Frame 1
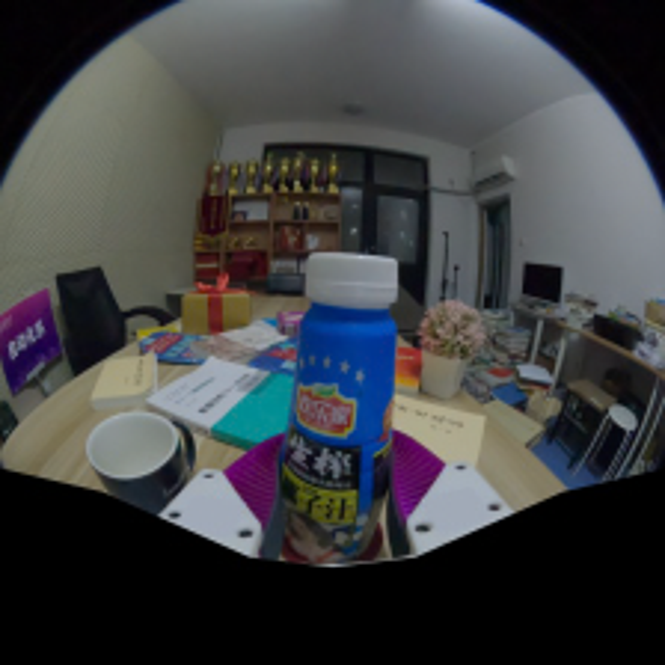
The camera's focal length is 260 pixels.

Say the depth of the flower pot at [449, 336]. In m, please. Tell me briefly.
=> That's 0.38 m.
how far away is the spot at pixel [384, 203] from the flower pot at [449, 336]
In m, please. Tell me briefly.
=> 3.41 m or so.
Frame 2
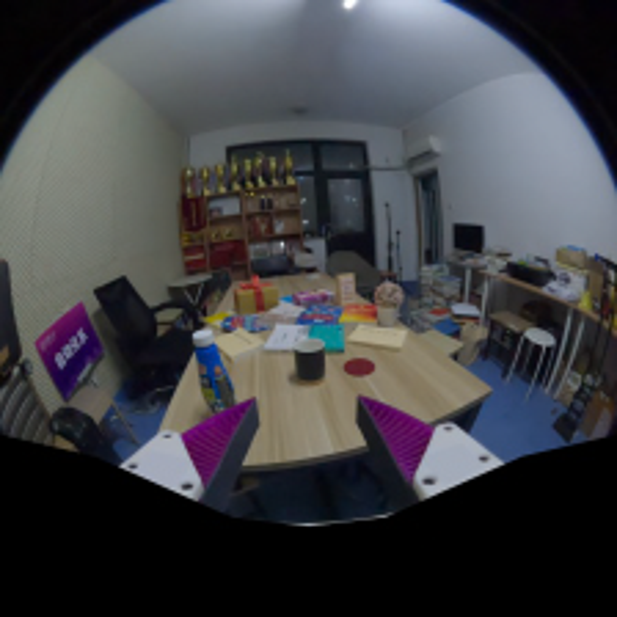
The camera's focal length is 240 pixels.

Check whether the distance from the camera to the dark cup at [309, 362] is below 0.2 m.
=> no
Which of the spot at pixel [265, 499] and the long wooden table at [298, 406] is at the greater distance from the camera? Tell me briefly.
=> I'd go with the spot at pixel [265, 499].
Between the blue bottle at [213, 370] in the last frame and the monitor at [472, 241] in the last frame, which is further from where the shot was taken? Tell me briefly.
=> The monitor is deeper.
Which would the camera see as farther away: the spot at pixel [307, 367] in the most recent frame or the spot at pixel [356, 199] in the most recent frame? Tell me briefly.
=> The spot at pixel [356, 199] in the most recent frame is the farther one.
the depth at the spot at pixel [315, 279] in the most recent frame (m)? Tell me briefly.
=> Somewhere near 1.92 m.
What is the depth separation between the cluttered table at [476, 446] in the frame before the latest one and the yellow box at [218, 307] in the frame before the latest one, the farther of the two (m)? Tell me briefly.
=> 0.41 m, approximately.
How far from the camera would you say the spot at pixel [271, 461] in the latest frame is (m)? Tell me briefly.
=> Estimated at 0.38 m.
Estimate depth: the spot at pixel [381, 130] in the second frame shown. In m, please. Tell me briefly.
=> The spot at pixel [381, 130] in the second frame shown sits about 3.36 m away.
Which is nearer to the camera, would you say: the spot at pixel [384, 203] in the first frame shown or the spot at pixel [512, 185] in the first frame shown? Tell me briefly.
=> It's the spot at pixel [512, 185] in the first frame shown.
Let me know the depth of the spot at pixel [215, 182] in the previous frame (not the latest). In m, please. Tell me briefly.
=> 2.77 m from the camera.
